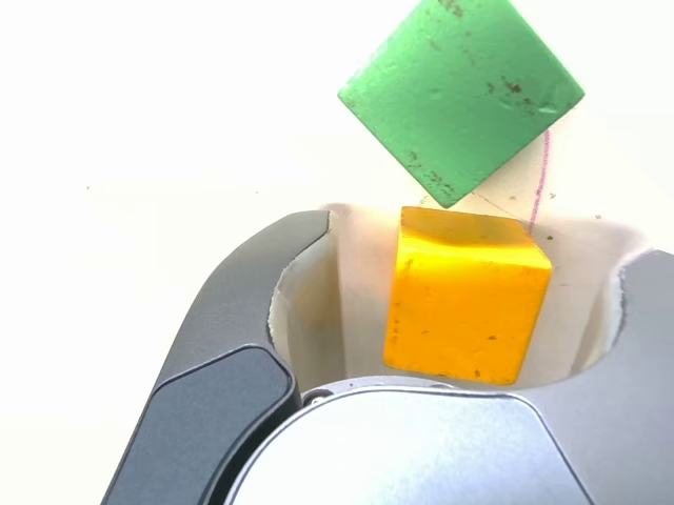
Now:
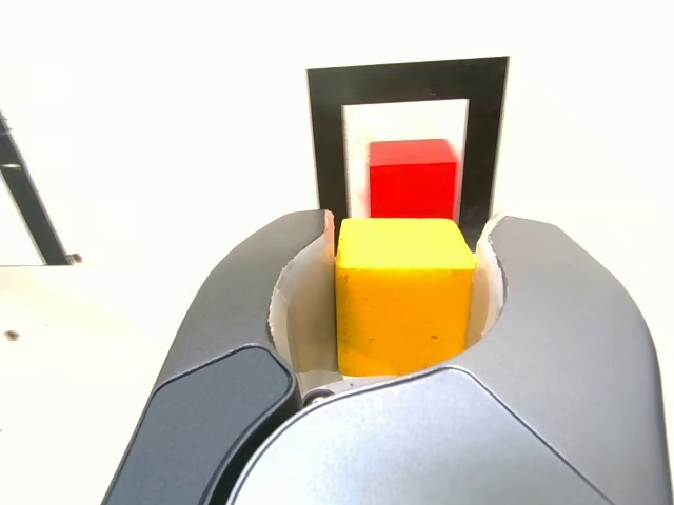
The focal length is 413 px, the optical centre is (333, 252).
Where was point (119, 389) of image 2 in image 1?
out of view
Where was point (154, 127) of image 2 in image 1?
out of view
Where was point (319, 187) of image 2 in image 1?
out of view
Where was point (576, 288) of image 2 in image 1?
out of view
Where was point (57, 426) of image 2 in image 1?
out of view
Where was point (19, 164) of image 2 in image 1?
out of view
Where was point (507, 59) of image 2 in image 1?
out of view
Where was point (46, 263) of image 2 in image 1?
out of view
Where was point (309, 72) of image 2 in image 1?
out of view
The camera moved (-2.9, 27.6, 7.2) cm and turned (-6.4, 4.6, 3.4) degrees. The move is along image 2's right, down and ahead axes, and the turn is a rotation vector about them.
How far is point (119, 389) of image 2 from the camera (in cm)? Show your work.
Same point in image 1: out of view, so can't triangulate
Depth by eye: about 33.1 cm
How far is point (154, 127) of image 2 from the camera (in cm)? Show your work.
Same point in image 1: out of view, so can't triangulate
Depth by eye: about 22.3 cm
